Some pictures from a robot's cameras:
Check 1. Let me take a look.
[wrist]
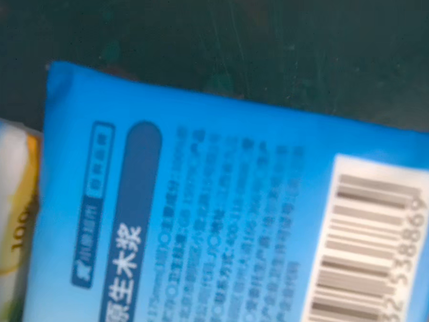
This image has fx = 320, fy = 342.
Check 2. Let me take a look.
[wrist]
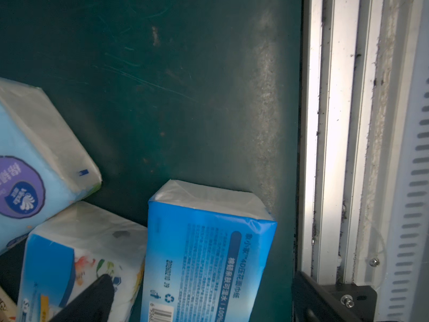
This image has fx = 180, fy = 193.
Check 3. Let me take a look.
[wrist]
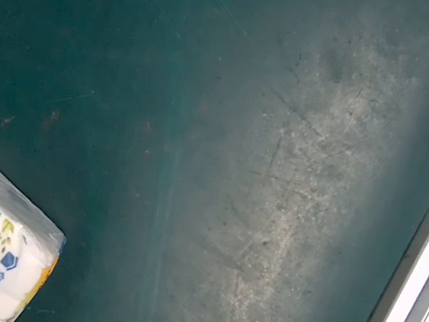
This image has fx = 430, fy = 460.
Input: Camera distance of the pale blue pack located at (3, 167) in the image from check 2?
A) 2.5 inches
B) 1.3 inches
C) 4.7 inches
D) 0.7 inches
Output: C) 4.7 inches
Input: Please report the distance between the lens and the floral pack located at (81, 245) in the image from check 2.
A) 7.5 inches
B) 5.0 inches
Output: B) 5.0 inches
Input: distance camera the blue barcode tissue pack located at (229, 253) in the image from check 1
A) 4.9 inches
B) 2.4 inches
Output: B) 2.4 inches
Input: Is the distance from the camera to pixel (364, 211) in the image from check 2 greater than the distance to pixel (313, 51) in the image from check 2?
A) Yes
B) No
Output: A) Yes
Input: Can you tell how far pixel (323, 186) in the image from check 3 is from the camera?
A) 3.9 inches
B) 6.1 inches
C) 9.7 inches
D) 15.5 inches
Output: C) 9.7 inches
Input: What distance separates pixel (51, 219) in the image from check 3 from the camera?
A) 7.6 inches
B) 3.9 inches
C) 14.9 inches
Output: A) 7.6 inches
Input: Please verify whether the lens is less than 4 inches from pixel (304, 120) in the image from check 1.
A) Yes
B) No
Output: A) Yes
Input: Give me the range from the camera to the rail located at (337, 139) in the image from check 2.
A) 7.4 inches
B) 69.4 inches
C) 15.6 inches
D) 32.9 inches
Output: A) 7.4 inches
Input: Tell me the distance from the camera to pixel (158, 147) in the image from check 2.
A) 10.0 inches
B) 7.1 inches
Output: B) 7.1 inches
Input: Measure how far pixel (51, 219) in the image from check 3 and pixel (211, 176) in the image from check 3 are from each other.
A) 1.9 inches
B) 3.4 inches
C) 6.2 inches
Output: B) 3.4 inches
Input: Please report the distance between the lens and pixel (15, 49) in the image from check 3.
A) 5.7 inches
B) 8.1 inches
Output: B) 8.1 inches
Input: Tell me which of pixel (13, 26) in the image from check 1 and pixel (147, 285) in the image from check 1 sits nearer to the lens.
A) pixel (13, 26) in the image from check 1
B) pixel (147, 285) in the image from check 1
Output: B) pixel (147, 285) in the image from check 1
